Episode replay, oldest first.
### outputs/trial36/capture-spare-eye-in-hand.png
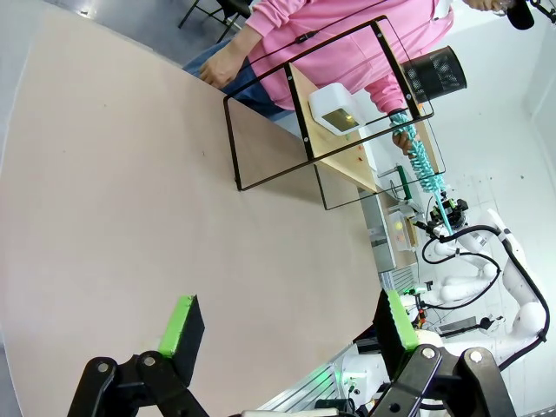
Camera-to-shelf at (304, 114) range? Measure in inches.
Depth: 19.4 inches.
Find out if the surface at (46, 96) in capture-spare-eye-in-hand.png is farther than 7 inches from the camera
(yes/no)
Yes.
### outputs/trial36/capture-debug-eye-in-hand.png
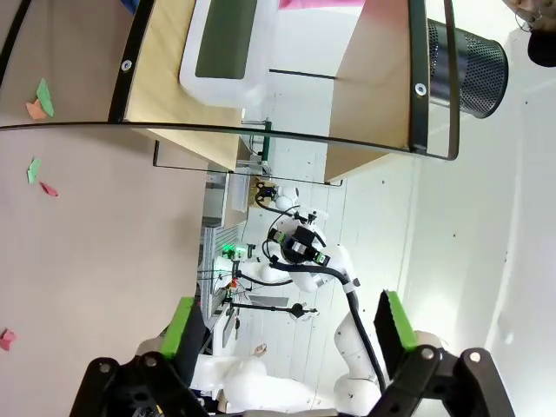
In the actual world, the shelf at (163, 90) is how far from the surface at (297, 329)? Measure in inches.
154.8 inches or so.
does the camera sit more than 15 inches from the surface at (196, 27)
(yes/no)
No.
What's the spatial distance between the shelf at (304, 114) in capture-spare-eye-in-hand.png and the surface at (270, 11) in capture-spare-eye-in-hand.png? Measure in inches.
It comes to 13.3 inches.
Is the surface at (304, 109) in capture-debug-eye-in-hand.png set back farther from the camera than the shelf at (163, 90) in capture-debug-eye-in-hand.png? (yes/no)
Yes.
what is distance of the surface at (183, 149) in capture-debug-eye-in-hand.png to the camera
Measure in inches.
Maybe 11.3 inches.
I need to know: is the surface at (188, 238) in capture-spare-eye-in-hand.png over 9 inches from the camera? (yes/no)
Yes.
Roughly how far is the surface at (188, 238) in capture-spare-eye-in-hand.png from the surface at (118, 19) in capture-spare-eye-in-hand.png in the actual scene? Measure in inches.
Around 65.8 inches, point to point.
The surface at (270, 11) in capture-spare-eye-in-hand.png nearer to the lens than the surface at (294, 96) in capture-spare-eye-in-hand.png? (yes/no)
No.
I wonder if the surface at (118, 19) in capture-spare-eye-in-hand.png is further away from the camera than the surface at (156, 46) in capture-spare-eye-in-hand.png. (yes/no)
No.
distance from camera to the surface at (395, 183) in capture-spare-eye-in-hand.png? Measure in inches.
Estimated at 107.6 inches.
